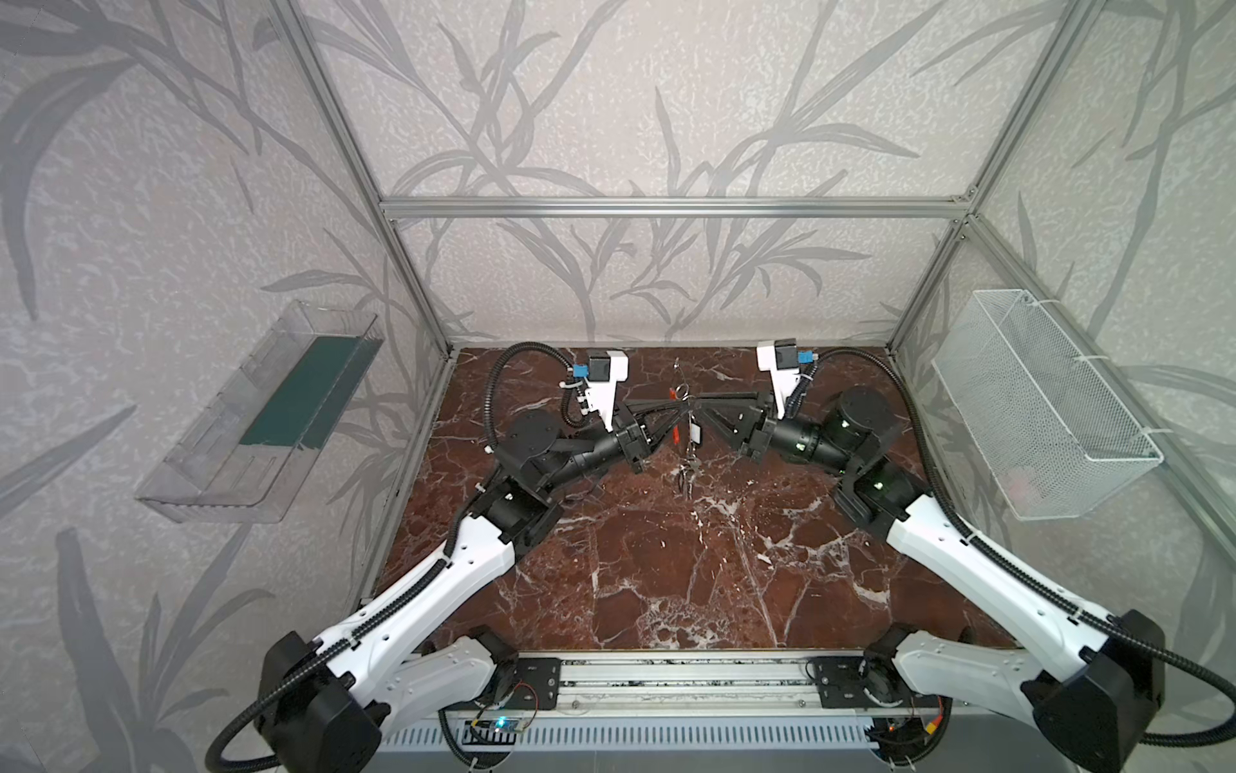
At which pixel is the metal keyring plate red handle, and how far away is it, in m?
(683, 397), 0.612 m
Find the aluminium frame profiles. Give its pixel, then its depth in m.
(1117, 390), 0.662 m
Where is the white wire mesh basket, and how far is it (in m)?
(1058, 441), 0.641 m
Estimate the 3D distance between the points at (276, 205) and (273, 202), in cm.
0.8
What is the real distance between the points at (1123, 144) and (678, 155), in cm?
68.0
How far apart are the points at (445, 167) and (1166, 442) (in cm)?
121.7
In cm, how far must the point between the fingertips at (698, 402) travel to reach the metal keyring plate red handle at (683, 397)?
2.5
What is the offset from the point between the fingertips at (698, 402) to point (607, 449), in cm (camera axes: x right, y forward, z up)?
-11.5, -5.3, -5.4
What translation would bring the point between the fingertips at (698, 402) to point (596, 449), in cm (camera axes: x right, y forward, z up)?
-12.8, -5.7, -5.4
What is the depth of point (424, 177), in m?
0.94
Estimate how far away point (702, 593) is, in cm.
84.4
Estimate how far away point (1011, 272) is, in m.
0.85
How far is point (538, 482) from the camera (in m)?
0.53
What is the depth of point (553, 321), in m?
1.23
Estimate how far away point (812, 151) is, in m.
0.91
